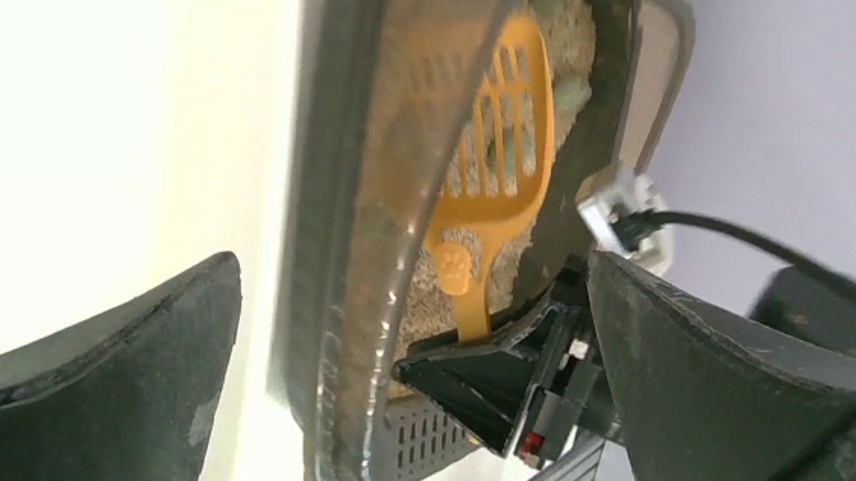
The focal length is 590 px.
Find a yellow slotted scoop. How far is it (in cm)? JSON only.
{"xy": [494, 191], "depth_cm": 30.9}
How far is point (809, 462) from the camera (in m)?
0.066
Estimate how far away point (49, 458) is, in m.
0.072
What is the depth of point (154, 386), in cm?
10.1
